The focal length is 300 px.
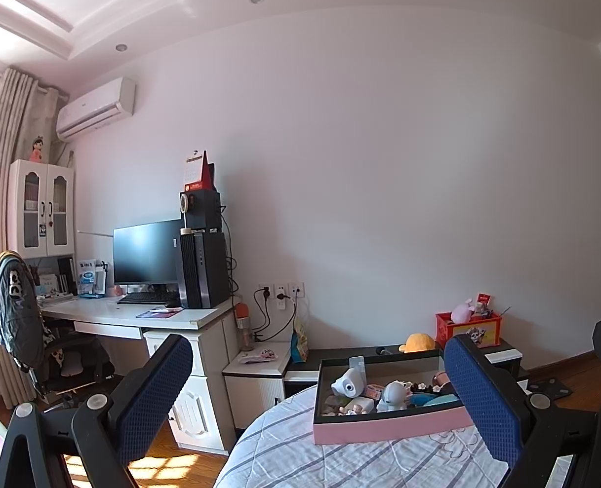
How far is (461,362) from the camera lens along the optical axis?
0.092 metres

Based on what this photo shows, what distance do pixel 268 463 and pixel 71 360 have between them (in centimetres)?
164.8

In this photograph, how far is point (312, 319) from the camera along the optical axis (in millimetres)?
1665

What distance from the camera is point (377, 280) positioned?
1612 millimetres

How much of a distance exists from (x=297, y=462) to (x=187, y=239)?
1.213 m

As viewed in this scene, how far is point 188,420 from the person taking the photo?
122.7 cm

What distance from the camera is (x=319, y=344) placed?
166.2cm

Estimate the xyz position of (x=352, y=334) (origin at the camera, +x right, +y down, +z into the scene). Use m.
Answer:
(0.287, 0.508, 1.634)

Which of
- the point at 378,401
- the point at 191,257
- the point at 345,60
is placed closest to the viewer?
the point at 378,401

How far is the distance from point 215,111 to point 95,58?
130.0 cm

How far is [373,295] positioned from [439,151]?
906 millimetres

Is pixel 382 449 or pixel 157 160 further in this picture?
pixel 157 160

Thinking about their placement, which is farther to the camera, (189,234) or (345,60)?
(345,60)

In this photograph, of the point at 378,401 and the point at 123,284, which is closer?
the point at 378,401

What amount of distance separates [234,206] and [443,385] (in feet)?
4.876

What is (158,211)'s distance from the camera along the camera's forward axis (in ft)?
5.967

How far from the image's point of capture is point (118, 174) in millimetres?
1885

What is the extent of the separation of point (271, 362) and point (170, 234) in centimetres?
90.4

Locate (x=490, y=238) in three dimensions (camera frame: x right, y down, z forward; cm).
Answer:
(108.9, -3.5, 151.1)

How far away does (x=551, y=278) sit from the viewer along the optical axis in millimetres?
1436

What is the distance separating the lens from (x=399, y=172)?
62.70 inches

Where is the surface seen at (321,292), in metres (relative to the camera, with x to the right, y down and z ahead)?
(0.116, 0.265, 1.657)

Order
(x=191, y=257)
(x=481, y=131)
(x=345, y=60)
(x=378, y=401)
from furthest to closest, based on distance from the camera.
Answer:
(x=345, y=60) → (x=481, y=131) → (x=191, y=257) → (x=378, y=401)
